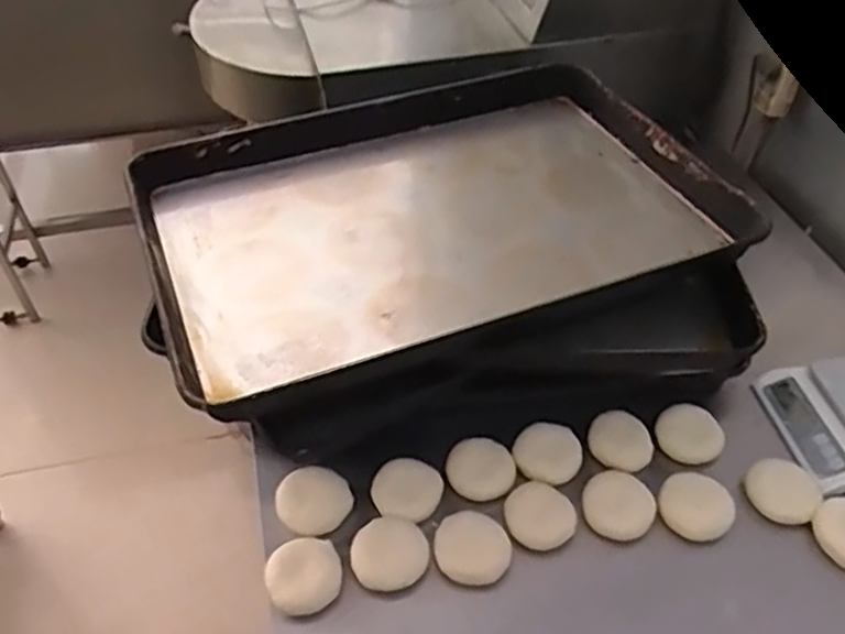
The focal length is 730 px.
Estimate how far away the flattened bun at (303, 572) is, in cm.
65.3
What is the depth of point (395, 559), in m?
0.66
